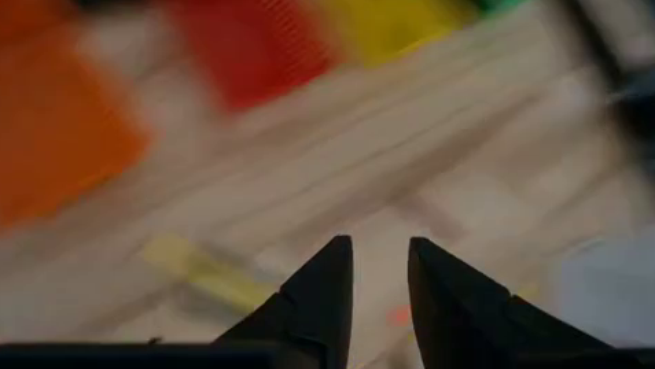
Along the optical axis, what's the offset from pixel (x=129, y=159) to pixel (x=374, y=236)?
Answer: Approximately 8.0cm.
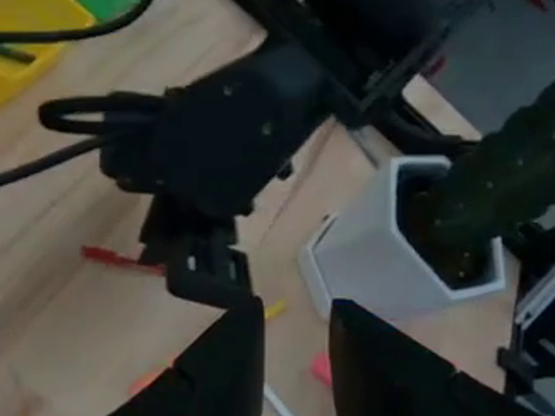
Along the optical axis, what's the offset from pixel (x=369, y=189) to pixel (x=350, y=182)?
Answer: Approximately 16.2cm.
